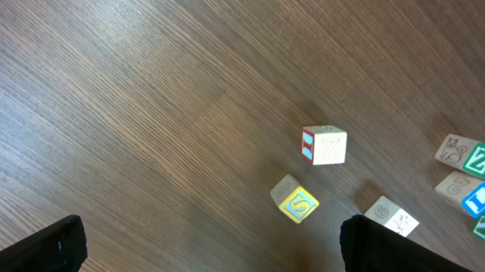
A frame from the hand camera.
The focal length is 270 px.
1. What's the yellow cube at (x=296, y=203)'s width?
My estimate is 4.0 centimeters.
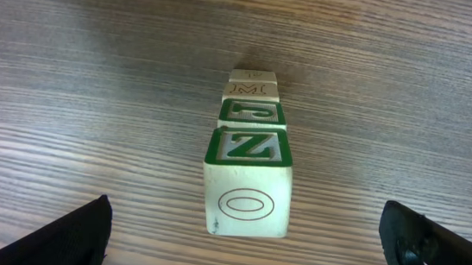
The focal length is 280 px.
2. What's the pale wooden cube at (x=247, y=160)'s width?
My estimate is 2.9 centimeters.
